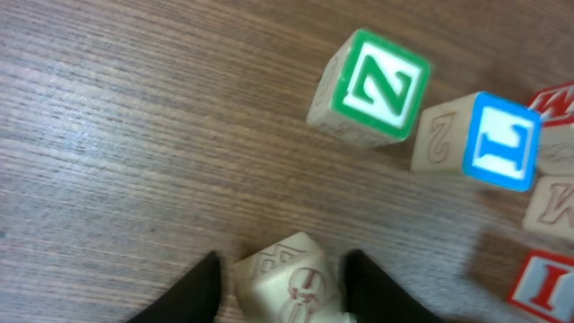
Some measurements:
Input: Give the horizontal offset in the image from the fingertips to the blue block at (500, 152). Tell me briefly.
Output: Looks like 3 inches right.
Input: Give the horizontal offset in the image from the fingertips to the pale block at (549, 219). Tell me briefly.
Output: Looks like 5 inches right.
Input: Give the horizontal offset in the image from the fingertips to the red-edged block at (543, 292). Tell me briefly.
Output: Looks like 4 inches right.
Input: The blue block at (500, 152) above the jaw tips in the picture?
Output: Yes.
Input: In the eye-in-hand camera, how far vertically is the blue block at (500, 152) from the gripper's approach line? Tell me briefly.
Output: 1 inch up in the wrist view.
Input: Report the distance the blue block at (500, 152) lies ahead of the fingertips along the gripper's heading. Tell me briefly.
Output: 1 inch from the fingertips.
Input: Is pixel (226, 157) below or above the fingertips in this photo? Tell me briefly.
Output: In the photo, pixel (226, 157) is above the fingertips.
